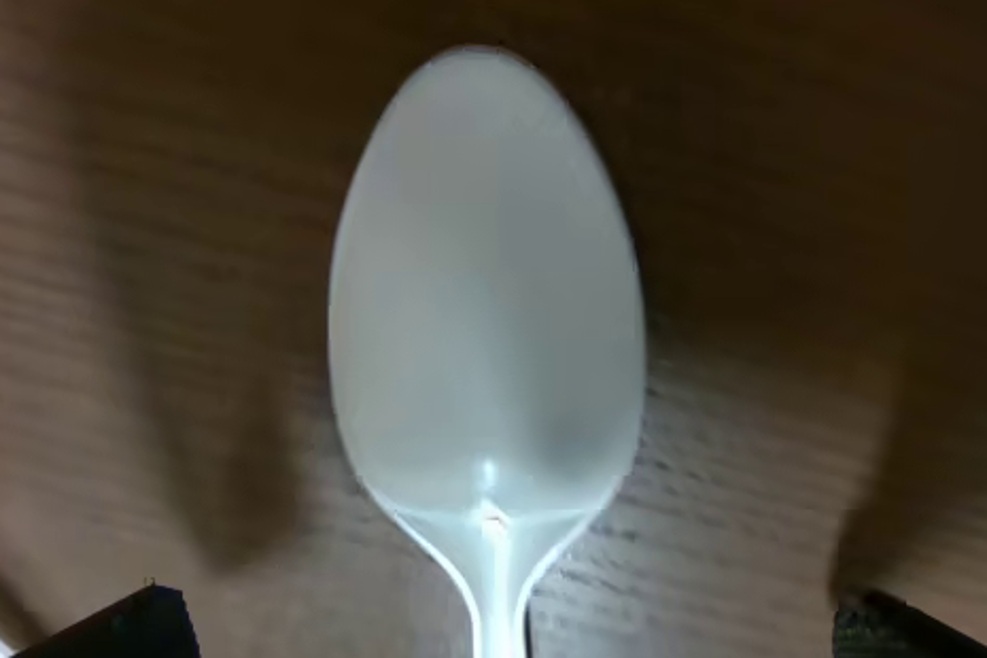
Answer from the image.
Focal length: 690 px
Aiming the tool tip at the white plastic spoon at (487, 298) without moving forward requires 0.1 centimetres left and 4.7 centimetres up.
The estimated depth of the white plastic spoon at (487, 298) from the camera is 7.7 centimetres.
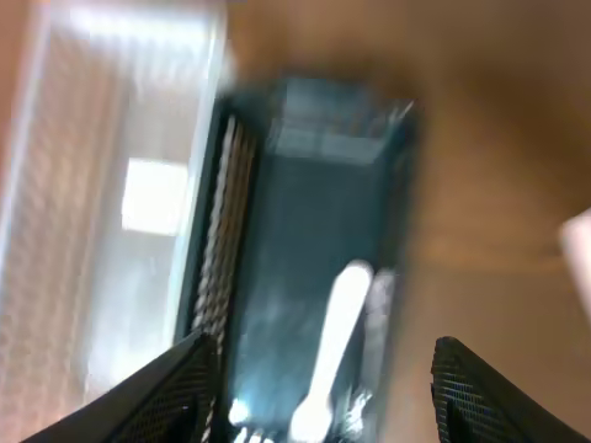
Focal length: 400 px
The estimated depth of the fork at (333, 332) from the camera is 32.1 centimetres.
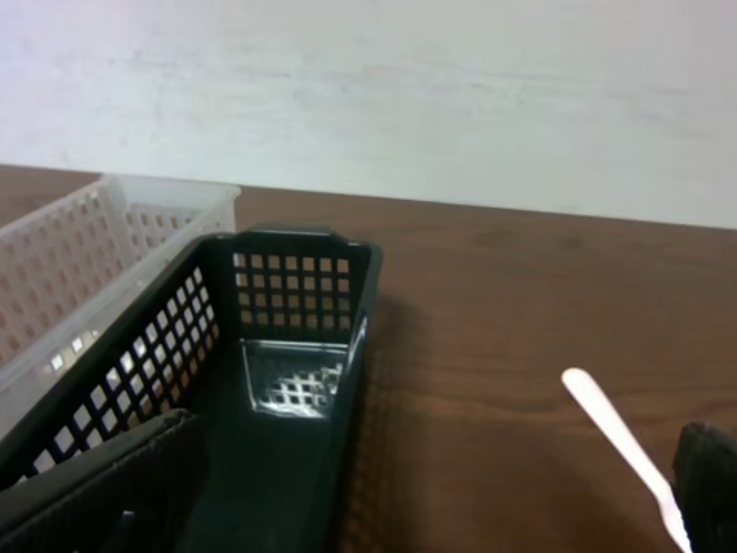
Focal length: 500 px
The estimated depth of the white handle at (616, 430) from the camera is 32.0 centimetres.
